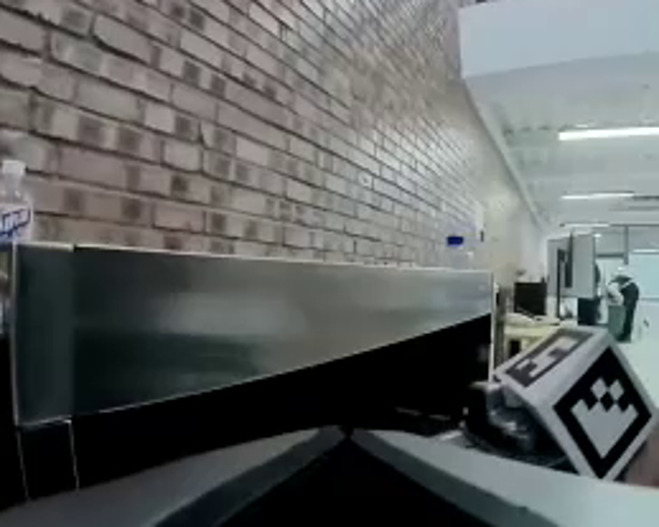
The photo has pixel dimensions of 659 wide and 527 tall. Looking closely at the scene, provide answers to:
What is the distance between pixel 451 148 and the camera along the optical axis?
87.99 inches

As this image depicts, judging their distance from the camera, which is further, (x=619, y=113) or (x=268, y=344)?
(x=619, y=113)

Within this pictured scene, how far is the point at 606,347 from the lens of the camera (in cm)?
17.4

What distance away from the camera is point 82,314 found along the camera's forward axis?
0.155m

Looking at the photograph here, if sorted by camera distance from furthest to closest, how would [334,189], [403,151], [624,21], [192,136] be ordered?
[624,21], [403,151], [334,189], [192,136]

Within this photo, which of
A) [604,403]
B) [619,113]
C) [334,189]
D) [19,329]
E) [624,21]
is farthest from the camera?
[619,113]

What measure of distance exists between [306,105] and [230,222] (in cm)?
44.8

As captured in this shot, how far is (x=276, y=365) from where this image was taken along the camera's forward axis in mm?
251

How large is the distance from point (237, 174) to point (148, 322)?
0.714m

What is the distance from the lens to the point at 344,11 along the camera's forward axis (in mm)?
1198

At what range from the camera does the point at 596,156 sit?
372.1cm

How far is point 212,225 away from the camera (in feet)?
2.596

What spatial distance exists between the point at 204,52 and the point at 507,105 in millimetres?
2889

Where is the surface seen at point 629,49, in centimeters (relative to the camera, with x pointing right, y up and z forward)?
(190.6, 135.4, 185.0)

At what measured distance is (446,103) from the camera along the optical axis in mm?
2161

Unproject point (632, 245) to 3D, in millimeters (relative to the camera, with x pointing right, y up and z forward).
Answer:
(3880, 202, 4142)

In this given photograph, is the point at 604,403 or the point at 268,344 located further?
the point at 268,344

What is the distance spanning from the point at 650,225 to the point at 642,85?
8.470ft

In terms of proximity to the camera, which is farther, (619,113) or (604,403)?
(619,113)

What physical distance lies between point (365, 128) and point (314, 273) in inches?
46.09

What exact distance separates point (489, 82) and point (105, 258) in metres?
2.955

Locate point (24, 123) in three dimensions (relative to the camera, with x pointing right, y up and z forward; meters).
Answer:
(-0.460, 0.206, 0.473)

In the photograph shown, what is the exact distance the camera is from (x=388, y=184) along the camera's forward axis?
149.7 cm
